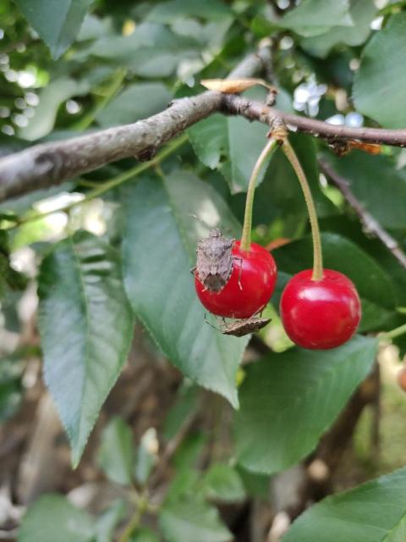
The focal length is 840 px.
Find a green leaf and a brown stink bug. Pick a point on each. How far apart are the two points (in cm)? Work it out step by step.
Green leaf: at (83, 330), depth ≈ 26.1 cm
Brown stink bug: at (241, 326), depth ≈ 21.0 cm
Gap across the image ≈ 4.7 cm
Depth gap = 26.1 − 21.0 = 5.1 cm
Distance = √(gap across the image² + depth gap²) = √(4.7² + 5.1²) = 6.9 cm
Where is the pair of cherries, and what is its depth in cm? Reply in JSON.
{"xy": [298, 303], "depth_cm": 22.4}
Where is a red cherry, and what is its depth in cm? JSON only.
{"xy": [320, 309], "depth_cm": 22.1}
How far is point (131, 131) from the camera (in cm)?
17.7
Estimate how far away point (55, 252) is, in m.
0.278
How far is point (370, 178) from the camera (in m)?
0.340
